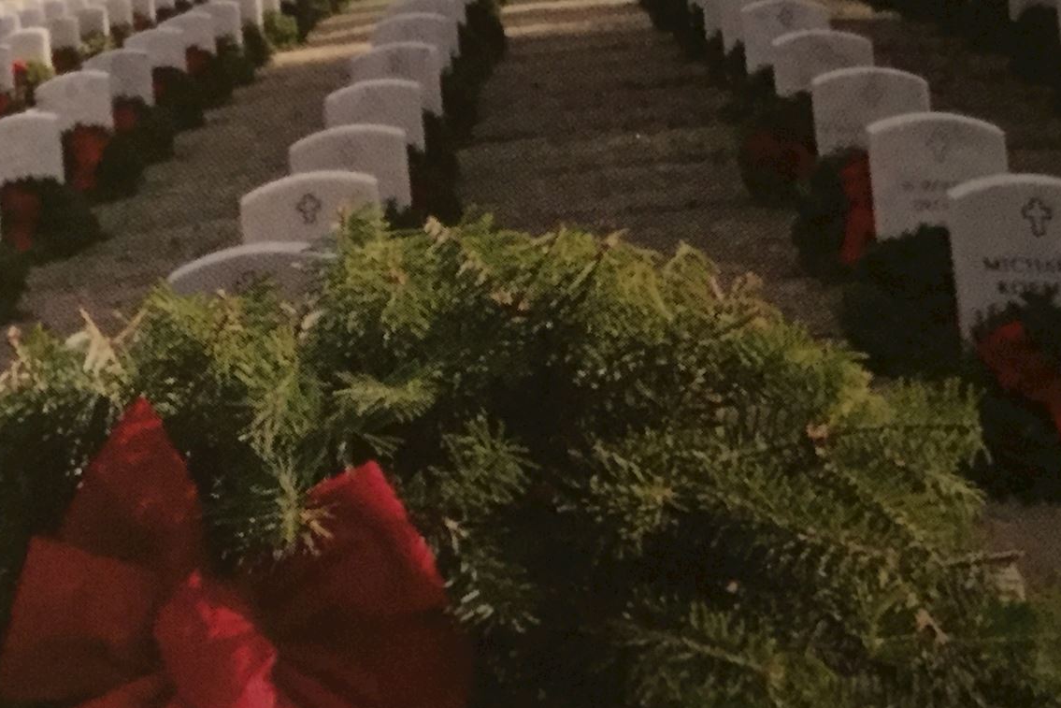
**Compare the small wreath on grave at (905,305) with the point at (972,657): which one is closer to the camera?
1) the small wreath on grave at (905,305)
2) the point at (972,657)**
2)

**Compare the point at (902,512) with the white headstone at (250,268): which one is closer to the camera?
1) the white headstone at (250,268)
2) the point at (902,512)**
2)

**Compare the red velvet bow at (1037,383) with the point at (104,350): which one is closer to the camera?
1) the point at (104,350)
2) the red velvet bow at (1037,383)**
1)

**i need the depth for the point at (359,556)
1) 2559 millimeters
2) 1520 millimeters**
1)

